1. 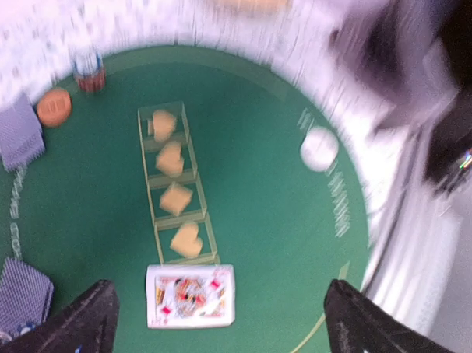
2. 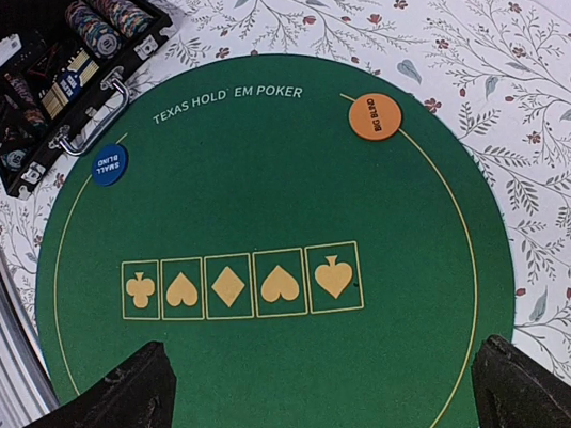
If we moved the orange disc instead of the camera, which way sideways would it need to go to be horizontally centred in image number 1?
right
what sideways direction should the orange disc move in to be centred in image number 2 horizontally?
left
